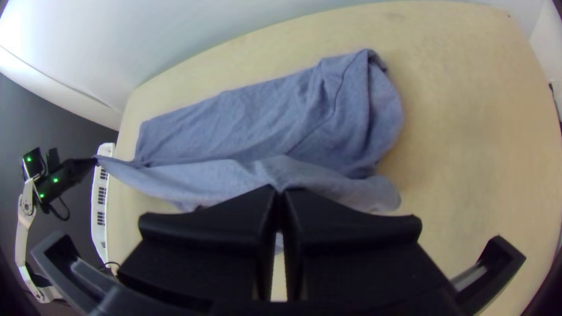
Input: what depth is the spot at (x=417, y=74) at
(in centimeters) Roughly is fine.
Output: Roughly 21 centimeters from the viewpoint.
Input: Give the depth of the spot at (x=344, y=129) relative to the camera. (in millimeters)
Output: Somewhere near 208 millimeters.
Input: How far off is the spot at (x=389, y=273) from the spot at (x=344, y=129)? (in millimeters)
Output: It comes to 186 millimeters.
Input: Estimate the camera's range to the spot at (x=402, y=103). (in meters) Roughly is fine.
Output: Estimated at 0.21 meters.
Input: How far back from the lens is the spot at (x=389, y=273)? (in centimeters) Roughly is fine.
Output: Its depth is about 3 centimeters.
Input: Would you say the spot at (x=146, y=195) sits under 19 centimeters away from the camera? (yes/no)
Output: no
